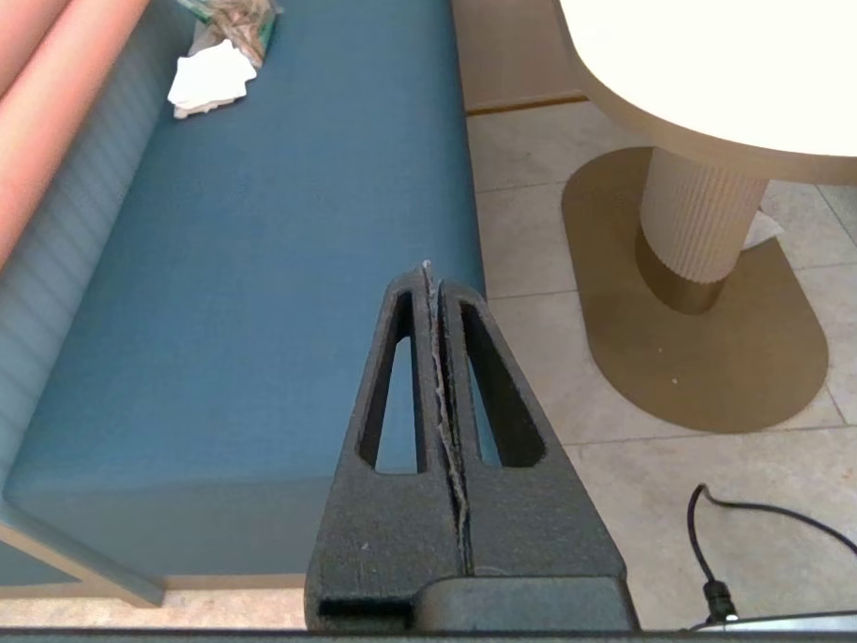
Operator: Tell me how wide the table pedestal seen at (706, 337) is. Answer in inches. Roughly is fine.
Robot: about 15 in
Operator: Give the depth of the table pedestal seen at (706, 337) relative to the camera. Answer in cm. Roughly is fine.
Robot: about 102 cm
